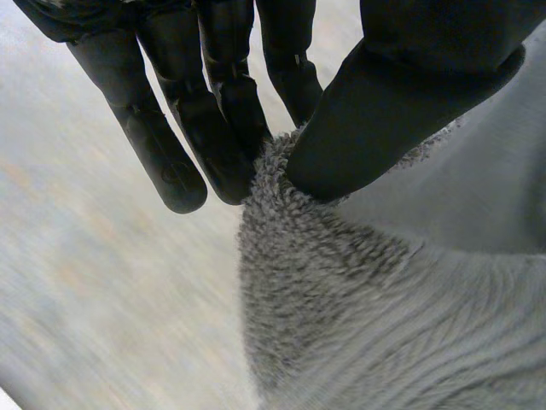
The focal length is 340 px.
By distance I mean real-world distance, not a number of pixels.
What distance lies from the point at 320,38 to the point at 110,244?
0.56 meters

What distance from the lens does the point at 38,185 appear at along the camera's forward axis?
55.6cm

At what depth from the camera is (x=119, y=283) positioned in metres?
0.56

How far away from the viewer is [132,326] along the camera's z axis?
563 mm

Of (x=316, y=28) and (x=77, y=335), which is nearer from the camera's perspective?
(x=77, y=335)

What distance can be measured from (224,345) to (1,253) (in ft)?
1.30

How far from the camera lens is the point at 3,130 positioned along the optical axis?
55.5 centimetres

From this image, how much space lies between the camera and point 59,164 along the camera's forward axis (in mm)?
565

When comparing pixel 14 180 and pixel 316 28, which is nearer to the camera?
pixel 14 180

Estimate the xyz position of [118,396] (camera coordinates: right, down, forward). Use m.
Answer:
(-0.258, 0.314, 0.551)

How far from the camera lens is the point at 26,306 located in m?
0.54

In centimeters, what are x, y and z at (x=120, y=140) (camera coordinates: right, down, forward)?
(-26.8, -11.8, 58.4)

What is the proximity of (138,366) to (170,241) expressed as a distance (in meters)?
0.22

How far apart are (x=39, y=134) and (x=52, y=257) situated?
21.0cm

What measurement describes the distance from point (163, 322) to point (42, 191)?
29.9 cm

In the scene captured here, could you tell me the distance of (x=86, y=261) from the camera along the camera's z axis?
55.9cm

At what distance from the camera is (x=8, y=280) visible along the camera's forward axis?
537 millimetres

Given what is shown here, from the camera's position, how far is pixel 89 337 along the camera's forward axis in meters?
0.55

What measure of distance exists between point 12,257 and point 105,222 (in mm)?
152

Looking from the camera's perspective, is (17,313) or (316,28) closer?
(17,313)

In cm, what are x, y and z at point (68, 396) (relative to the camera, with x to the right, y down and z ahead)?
(-33.3, 30.6, 53.8)
